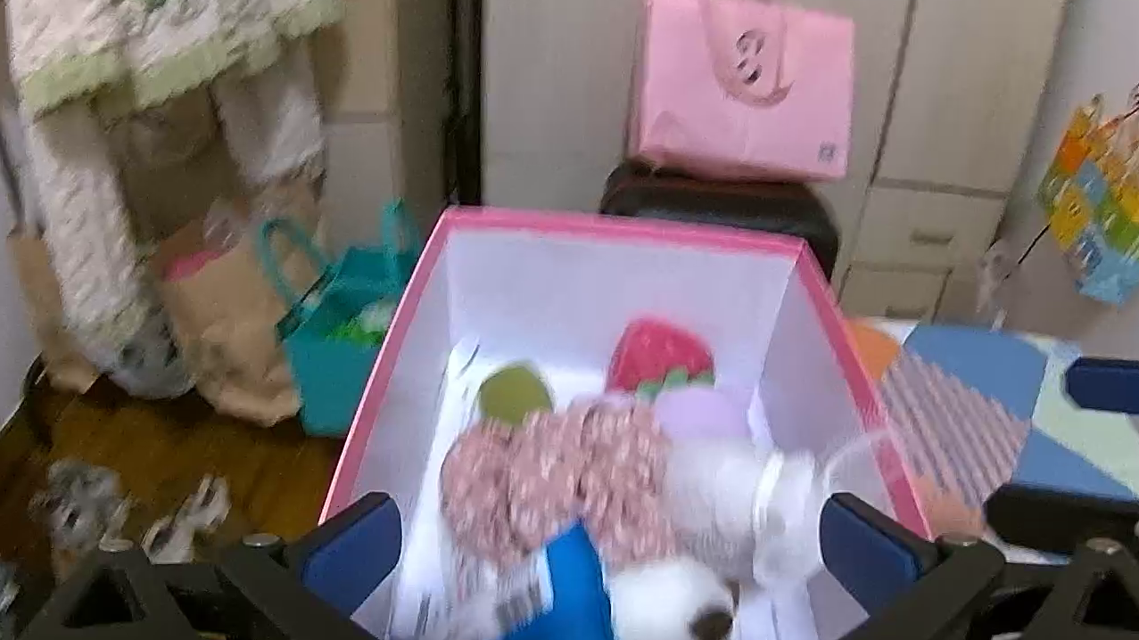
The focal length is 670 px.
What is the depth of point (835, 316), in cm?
30.9
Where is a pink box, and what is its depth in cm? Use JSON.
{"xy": [383, 383], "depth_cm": 25.1}
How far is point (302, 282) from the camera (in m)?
1.01
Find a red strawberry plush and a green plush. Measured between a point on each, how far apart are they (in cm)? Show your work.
Red strawberry plush: at (659, 356), depth ≈ 37.1 cm
Green plush: at (516, 392), depth ≈ 35.2 cm
Offset across the image ≈ 8.0 cm
Depth offset = 37.1 - 35.2 = 1.9 cm
Straight-line distance = sqrt(offset across the image^2 + depth offset^2) = sqrt(8.0^2 + 1.9^2) = 8.2 cm
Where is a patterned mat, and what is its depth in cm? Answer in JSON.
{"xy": [980, 410], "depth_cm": 42.3}
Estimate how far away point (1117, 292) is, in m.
0.80
